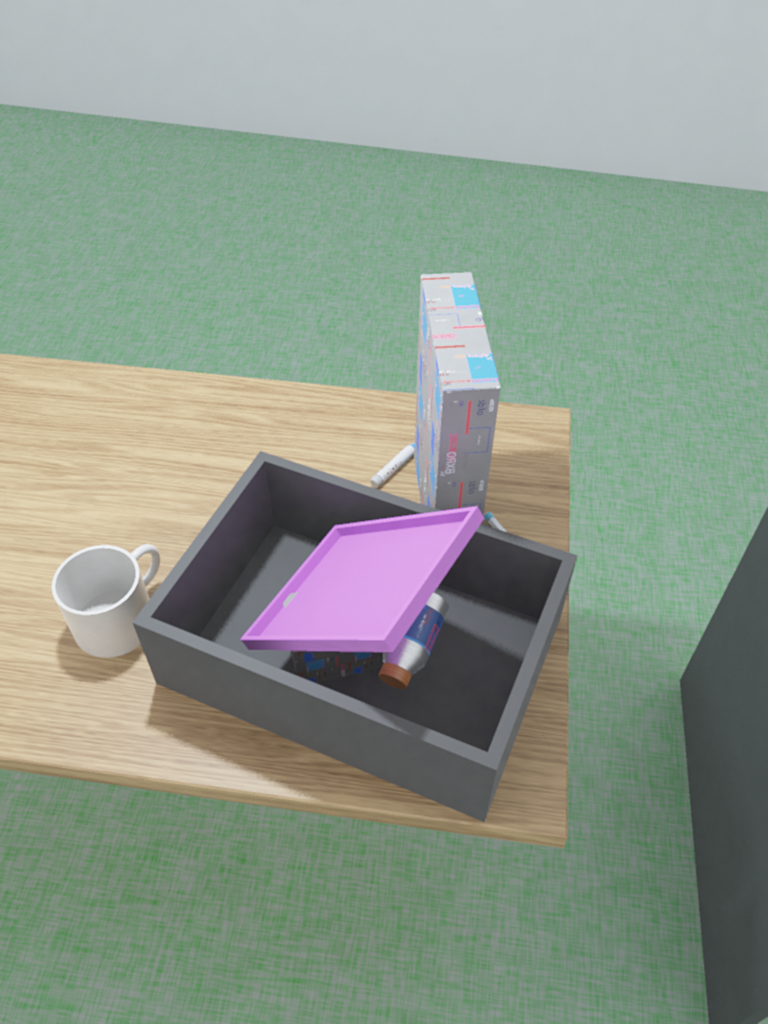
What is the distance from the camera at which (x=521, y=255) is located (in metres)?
2.72

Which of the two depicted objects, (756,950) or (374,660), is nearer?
(374,660)

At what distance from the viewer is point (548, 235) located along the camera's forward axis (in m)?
2.79

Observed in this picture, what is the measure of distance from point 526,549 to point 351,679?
0.24m

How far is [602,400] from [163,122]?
205.4 cm

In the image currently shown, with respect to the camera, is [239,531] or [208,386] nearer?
[239,531]

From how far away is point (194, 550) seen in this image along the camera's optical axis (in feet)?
3.06

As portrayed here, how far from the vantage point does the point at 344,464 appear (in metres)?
1.18

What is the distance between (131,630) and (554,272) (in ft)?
6.74

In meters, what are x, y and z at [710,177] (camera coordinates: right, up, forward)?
(1.098, 1.125, 2.974)

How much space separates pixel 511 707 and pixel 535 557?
0.615 ft

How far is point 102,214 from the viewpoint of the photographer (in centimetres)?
286.9

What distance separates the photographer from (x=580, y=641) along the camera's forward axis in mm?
1819

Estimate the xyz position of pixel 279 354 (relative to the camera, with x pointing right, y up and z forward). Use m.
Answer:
(-0.285, 0.430, 2.413)

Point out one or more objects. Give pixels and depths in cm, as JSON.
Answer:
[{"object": "bottle", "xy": [414, 644], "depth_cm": 86.9}, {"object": "tray", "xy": [364, 584], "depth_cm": 88.6}]

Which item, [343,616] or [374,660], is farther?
[374,660]

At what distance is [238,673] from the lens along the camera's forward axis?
2.807 feet

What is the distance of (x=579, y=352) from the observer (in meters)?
2.42
